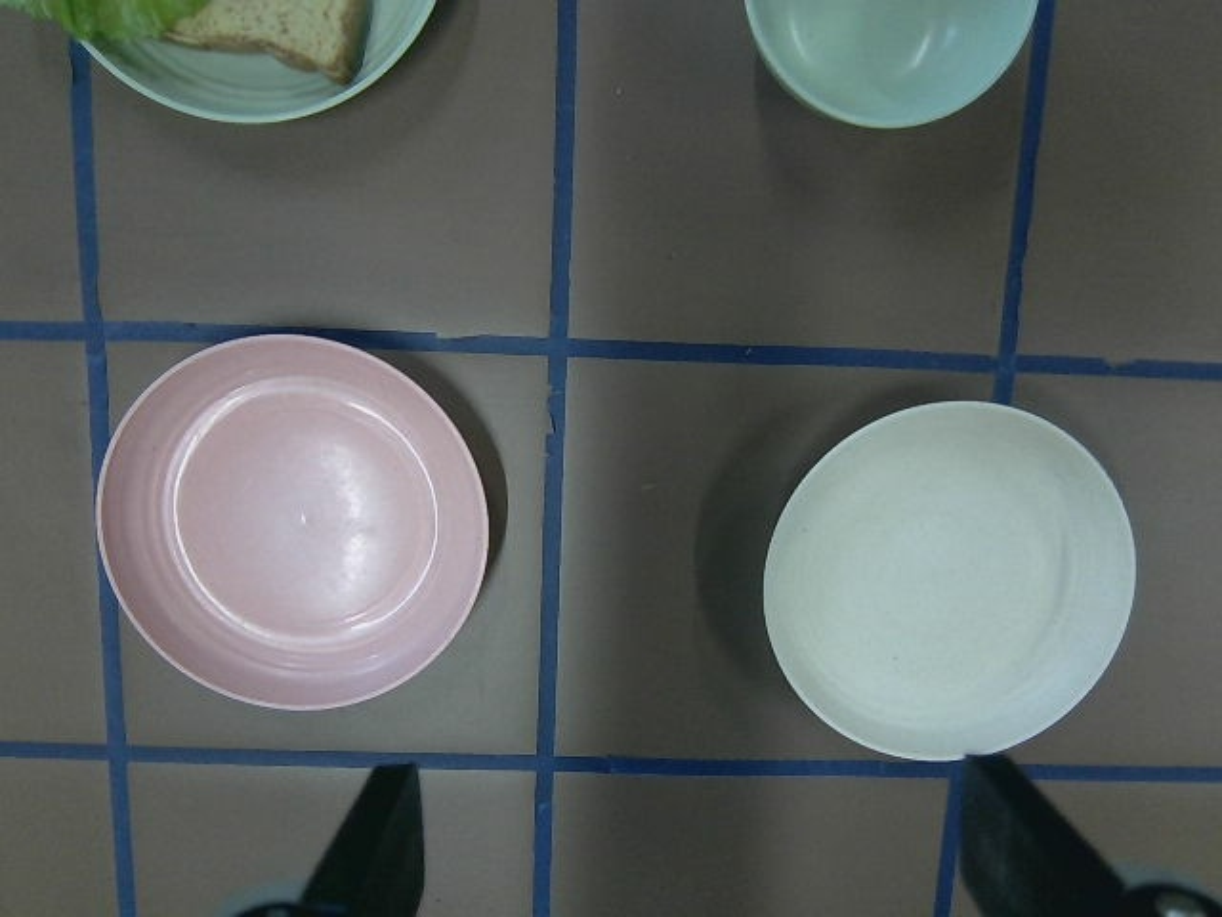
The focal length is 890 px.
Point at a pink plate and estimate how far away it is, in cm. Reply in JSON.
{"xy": [294, 511], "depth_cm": 48.3}
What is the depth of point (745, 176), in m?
0.462
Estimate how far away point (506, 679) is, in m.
0.506
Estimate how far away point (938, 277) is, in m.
0.474
